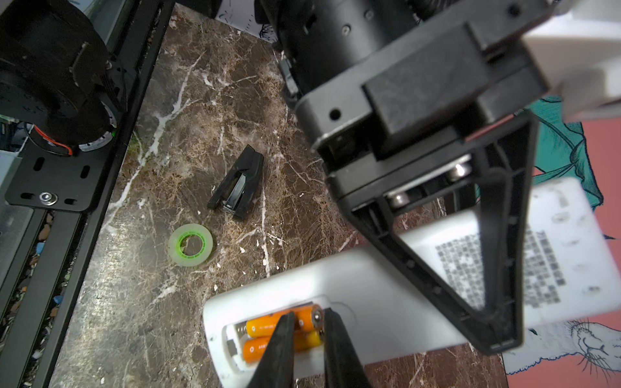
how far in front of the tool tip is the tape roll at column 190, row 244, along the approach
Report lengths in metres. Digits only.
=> 0.171
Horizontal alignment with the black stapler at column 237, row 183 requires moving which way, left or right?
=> left
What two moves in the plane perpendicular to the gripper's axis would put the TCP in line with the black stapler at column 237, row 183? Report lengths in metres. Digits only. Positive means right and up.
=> (-0.097, -0.031)
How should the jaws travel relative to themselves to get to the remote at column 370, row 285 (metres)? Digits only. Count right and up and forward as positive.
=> (0.029, 0.012, 0.010)
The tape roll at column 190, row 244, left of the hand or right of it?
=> left
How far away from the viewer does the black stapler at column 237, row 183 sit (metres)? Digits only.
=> 0.310
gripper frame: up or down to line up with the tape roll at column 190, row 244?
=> down
